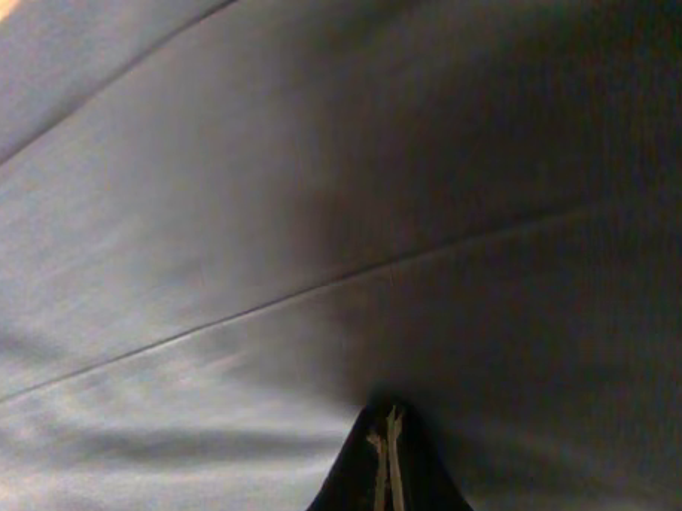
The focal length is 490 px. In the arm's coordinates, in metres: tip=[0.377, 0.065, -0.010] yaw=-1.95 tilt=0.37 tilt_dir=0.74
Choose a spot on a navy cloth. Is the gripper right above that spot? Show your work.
Navy cloth: at (359, 224)
Spot straight below the gripper: (390, 434)
Offset right in the picture ~ -0.006 m
Offset up in the picture ~ 0.043 m
Picture right, in the arm's axes = (cos(yaw), sin(yaw)) = (cos(-1.95), sin(-1.95)) = (-0.370, -0.929)
Picture up, in the arm's axes = (-sin(yaw), cos(yaw)) = (0.929, -0.370)
Move = offset right * picture right + offset up * picture up = -0.006 * (-0.370, -0.929) + 0.043 * (0.929, -0.370) = (0.042, -0.010) m
Goal = tip + move = (0.377, 0.065) + (0.042, -0.010) = (0.419, 0.055) m
Distance to move = sqrt(0.042**2 + (-0.010)**2) = 0.043 m
Lined up (within 0.02 m)? 0.043 >= 0.02, so no
